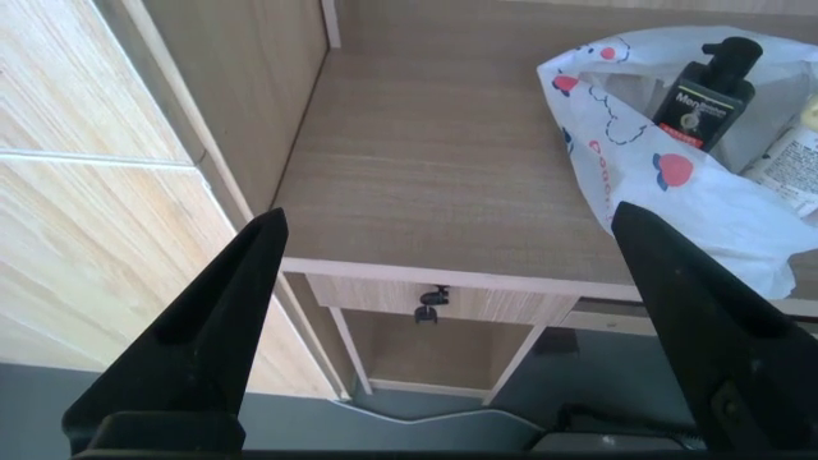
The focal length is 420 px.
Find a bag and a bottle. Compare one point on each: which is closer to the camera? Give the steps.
Bag: pixel (725, 212), depth: about 31.7 cm
Bottle: pixel (708, 97), depth: about 37.5 cm
Compare the depths: 31.7 < 37.5
Closer to the camera: bag
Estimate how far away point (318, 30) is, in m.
0.517
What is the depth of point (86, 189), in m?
0.331
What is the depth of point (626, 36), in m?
0.433
